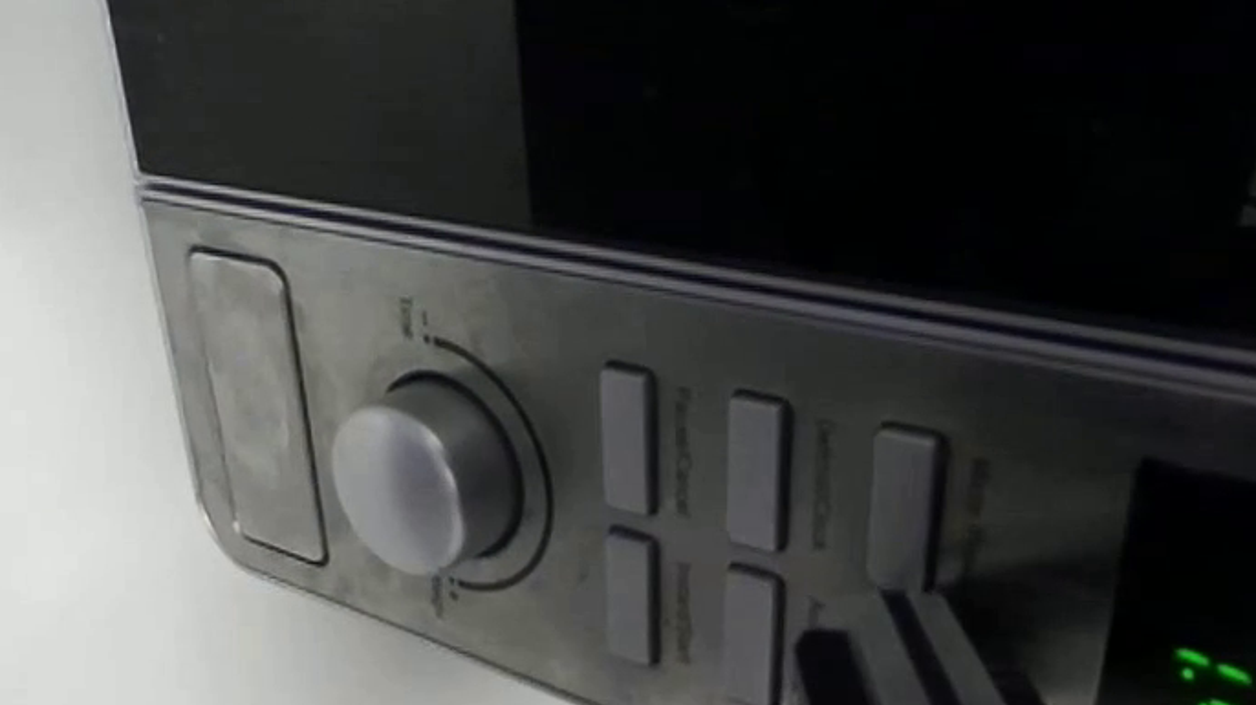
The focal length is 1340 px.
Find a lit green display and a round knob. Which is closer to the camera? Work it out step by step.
Lit green display: pixel (1229, 672), depth ≈ 14.6 cm
Round knob: pixel (427, 473), depth ≈ 20.3 cm
Comparison: 14.6 < 20.3
Closer to the camera: lit green display
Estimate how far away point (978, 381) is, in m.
0.153
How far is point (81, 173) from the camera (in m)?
0.237
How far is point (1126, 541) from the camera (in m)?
0.148
